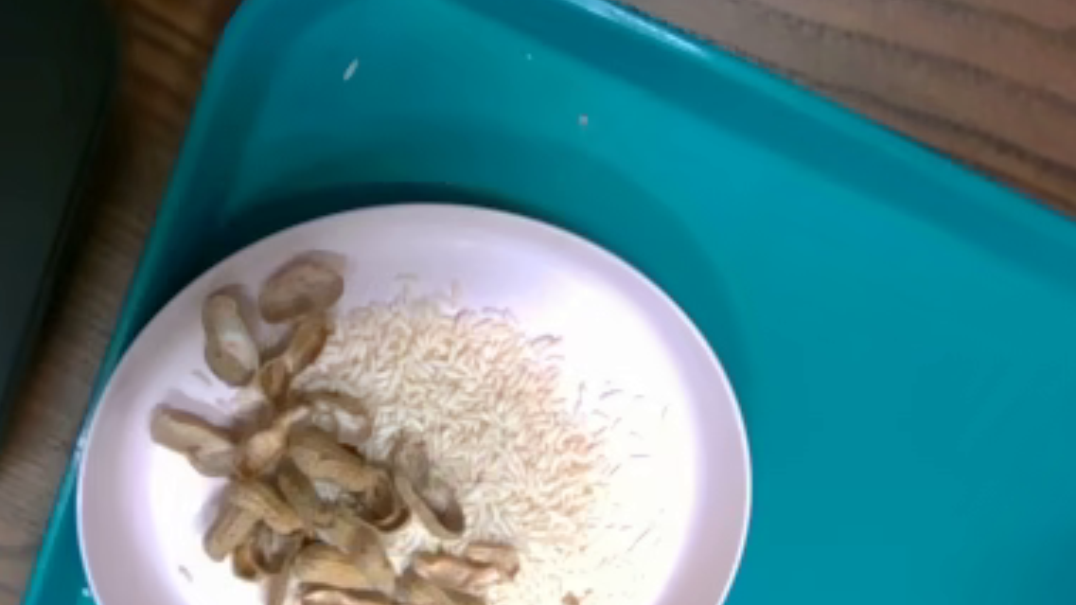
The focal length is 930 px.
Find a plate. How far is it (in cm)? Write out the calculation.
Pixel: (515, 268)
Edges: (80, 494), (748, 494)
Span in the image = 748 - 80 = 668 px
Real span ≈ 18.4 cm
Depth = focal length * real span / span in the image = 930 * 18.4 / 668 = 25.6 cm
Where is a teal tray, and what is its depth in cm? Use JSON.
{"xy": [1026, 404], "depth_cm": 27.4}
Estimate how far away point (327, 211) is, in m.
0.243
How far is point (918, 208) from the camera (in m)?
0.250
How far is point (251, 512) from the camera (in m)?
0.253
